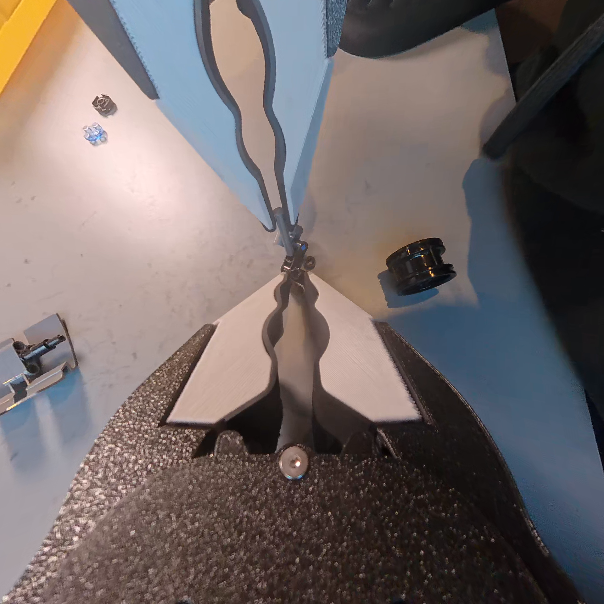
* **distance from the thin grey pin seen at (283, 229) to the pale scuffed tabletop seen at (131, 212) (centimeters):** 13.1
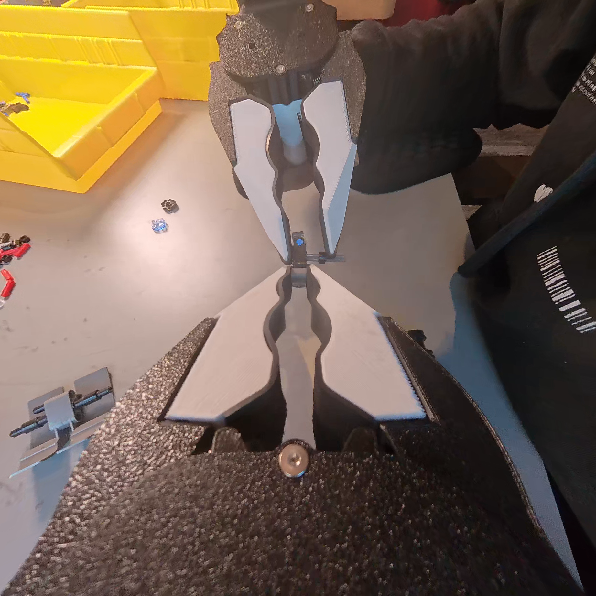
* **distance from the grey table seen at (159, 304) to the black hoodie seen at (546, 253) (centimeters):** 28.8
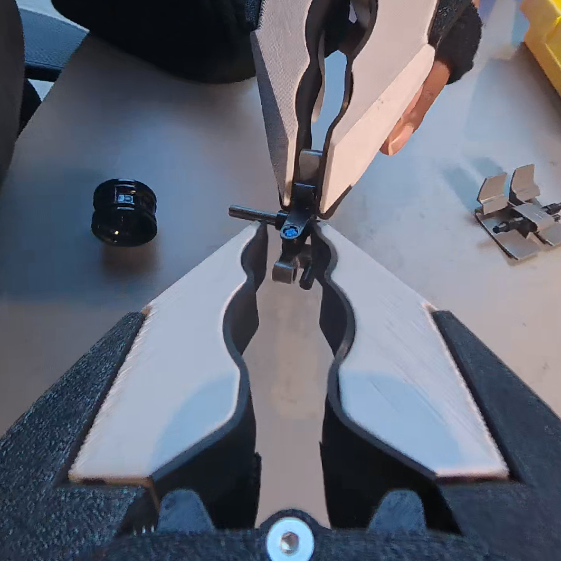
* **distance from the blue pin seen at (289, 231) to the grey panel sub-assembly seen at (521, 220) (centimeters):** 19.3
